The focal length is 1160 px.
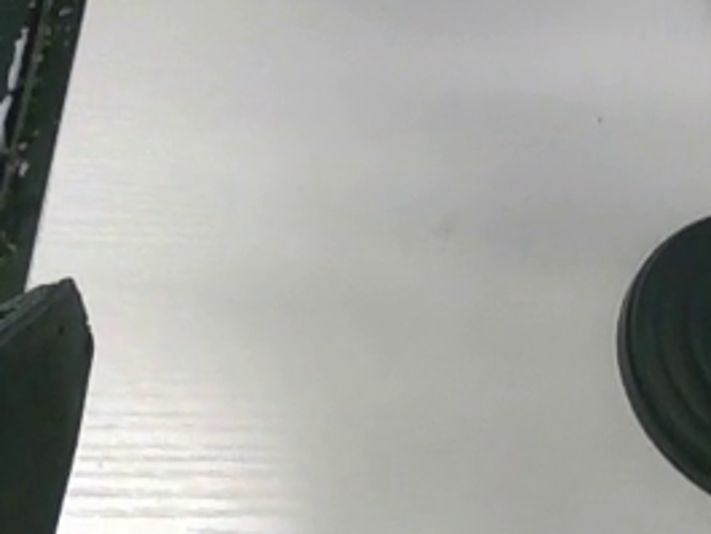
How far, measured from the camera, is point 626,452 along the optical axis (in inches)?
14.90

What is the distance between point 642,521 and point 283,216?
0.160 metres

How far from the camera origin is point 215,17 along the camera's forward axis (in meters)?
0.460

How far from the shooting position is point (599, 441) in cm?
38.0

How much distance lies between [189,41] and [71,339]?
325 millimetres

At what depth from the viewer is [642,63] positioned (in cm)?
45.9

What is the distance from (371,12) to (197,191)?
0.108 m

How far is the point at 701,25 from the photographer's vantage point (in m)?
0.471

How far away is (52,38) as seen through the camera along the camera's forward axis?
45.1 cm

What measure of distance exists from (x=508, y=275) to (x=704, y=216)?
0.081 metres

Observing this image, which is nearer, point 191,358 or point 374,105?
point 191,358

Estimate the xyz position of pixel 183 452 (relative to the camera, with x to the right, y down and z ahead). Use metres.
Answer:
(-0.053, 0.057, 0.373)

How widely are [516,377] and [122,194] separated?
0.503ft

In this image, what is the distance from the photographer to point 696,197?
42.8cm

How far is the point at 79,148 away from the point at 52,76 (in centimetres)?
3.6

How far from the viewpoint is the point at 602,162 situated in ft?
1.426

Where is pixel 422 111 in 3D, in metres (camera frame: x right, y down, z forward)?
(0.026, -0.060, 0.442)

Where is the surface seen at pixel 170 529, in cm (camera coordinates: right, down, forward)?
(-5.5, 7.9, 36.2)

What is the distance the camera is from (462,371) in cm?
39.0
